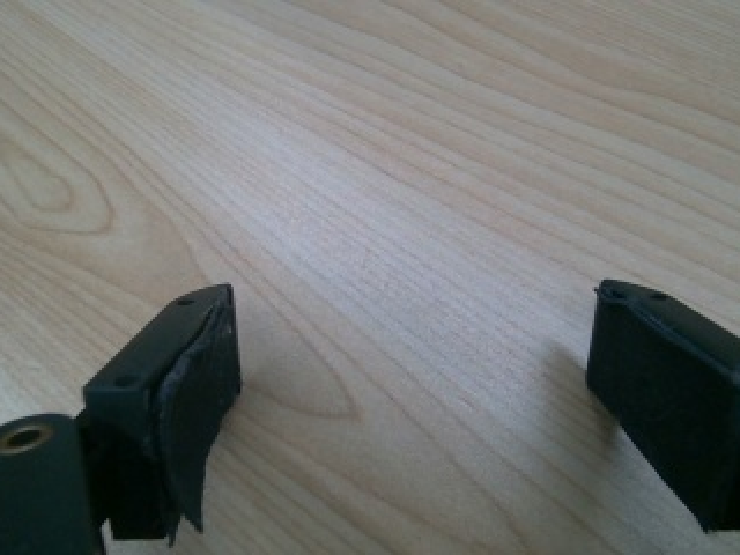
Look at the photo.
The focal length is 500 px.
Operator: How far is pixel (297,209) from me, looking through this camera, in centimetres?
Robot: 12.9 cm.
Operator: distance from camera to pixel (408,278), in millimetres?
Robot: 119 mm.
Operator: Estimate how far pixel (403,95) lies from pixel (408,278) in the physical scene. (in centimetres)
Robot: 6.2 cm.
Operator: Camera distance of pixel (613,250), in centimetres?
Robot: 12.2 cm.
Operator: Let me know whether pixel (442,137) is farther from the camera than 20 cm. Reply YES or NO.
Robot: NO.
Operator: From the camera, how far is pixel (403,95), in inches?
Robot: 5.8 in.
